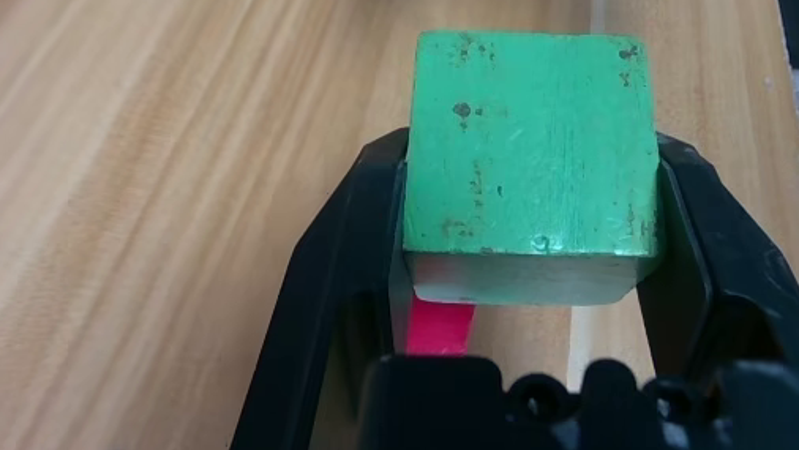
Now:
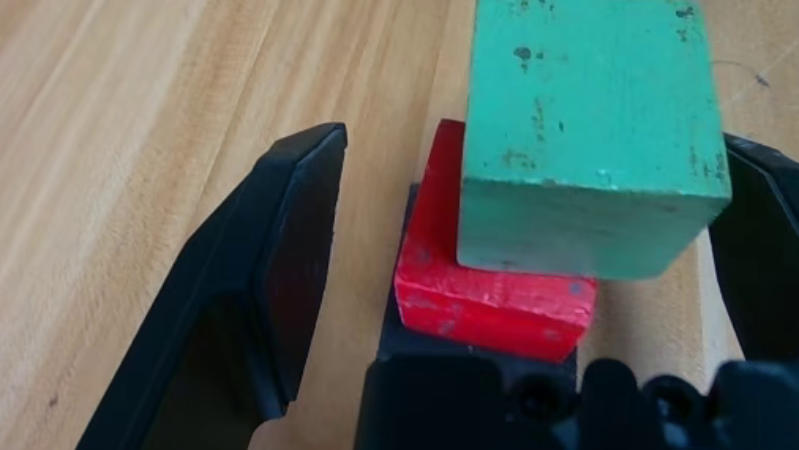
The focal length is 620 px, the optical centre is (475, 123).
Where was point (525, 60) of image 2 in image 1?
moved
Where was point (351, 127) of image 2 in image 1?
[264, 210]
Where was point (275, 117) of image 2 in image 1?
[193, 196]
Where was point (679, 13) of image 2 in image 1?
moved
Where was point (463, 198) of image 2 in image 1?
moved
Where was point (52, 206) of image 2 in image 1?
out of view
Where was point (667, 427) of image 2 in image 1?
on the gripper
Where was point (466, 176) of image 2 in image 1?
moved
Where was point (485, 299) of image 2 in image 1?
moved
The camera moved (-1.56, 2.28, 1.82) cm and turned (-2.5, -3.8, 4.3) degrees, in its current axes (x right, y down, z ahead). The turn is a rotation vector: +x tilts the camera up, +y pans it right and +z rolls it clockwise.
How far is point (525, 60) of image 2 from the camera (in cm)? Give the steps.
Same point in image 1: it moved, so can't triangulate
Depth ~ 10.6 cm
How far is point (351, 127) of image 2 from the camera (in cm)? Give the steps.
Same point in image 1: (264, 210)
Lens distortion: small
Without the rotation = (264, 210) rotated by (2.5, 3.8, -4.3) degrees = (316, 195)
Disparity in y = 195 - 127 = 68 px
Pixels from centre = 195 - 123 = 72 px
Depth = (focal length * move down - pixels from centre * move ahead) / disparity = (620 * 2.28 - 72 * 1.82) / 68 = (1413.6 - 131.04) / 68 = 1282.56 / 68 = 18.9 cm
